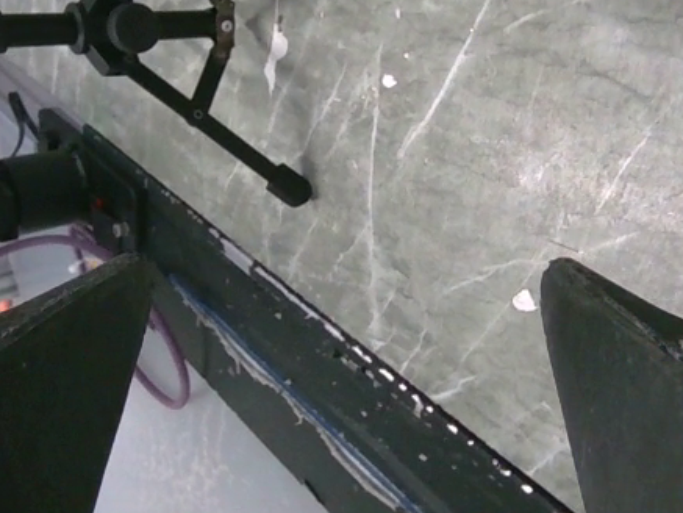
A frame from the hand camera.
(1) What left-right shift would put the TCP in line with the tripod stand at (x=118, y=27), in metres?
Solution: Left by 0.103 m
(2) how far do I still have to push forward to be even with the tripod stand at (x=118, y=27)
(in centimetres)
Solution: 15.4 cm
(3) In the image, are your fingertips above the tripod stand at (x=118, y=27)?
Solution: No
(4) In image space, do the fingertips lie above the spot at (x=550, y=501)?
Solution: Yes
